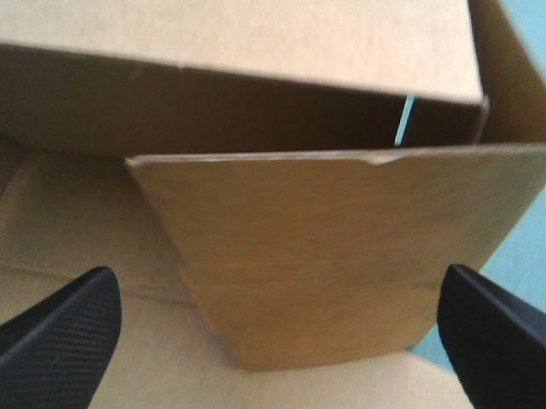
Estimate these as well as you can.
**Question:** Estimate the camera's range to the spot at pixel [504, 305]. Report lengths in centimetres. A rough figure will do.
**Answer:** 9

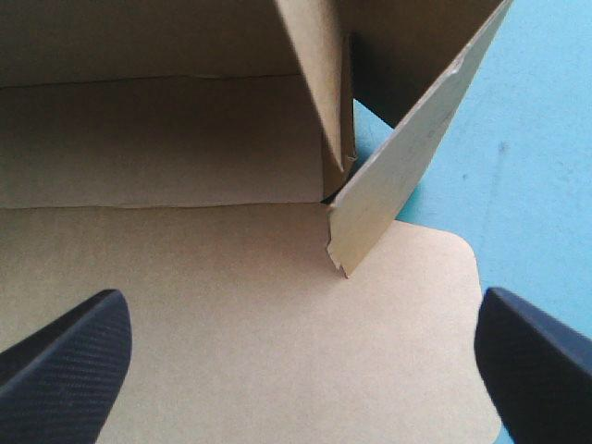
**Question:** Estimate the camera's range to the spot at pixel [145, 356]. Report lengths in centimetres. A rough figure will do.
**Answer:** 29

